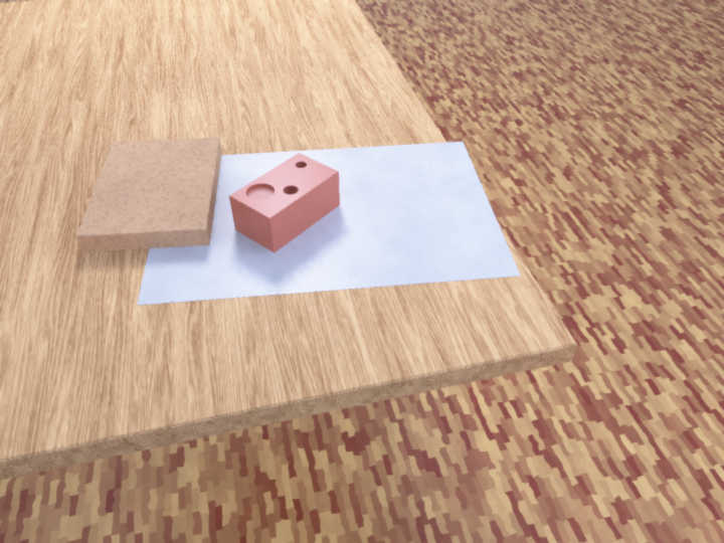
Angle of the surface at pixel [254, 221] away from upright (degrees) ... 0
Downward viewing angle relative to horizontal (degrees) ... 44
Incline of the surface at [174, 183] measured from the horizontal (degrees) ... 0
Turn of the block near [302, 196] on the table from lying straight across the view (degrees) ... 51
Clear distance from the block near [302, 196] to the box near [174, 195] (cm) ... 2.7
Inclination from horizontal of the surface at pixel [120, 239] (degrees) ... 89
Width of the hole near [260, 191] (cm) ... 3.3
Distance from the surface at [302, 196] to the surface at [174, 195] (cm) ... 16.4
